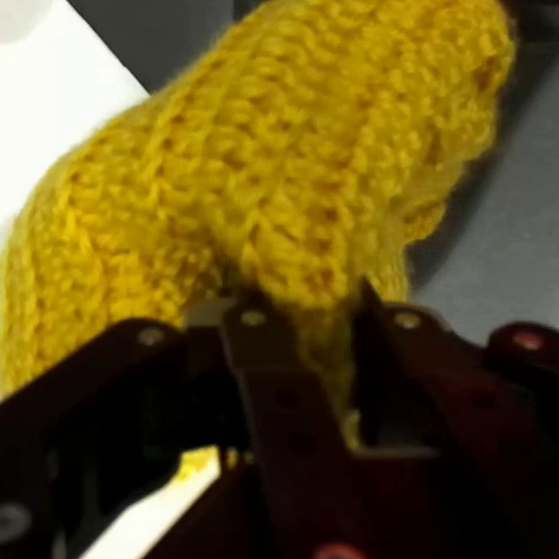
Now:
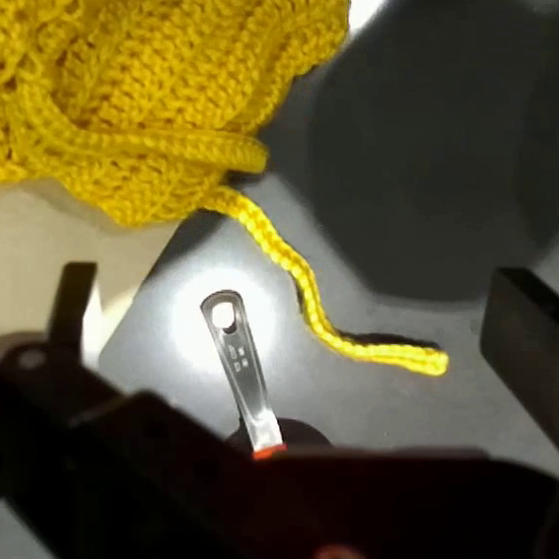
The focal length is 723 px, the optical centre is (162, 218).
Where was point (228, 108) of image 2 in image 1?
hidden
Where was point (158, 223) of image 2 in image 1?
hidden
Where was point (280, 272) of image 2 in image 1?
hidden
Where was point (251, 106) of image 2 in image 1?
hidden
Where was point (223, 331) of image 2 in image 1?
hidden
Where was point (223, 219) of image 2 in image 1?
hidden
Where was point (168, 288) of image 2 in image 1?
hidden
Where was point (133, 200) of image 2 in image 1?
hidden
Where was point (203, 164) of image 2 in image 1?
hidden
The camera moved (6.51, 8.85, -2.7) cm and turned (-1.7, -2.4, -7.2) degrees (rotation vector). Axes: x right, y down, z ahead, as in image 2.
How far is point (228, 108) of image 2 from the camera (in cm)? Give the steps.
Match in image 1: hidden, so can't triangulate
Estimated depth ~ 30.3 cm
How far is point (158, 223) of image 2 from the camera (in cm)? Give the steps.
Match in image 1: hidden, so can't triangulate
Estimated depth ~ 33.4 cm
